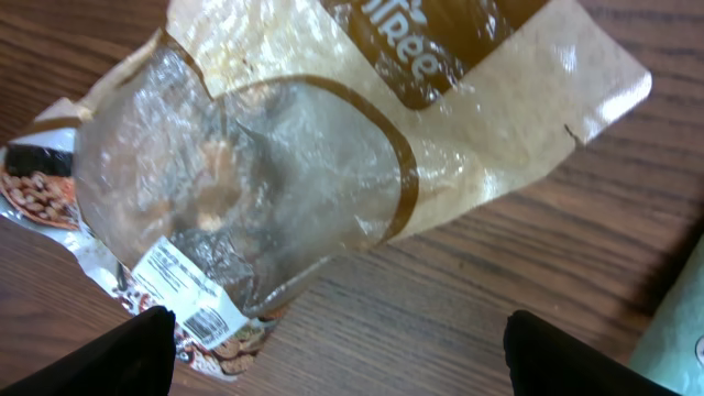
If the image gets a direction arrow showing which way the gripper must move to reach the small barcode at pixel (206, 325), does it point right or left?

Left

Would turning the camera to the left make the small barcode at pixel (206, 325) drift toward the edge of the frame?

No

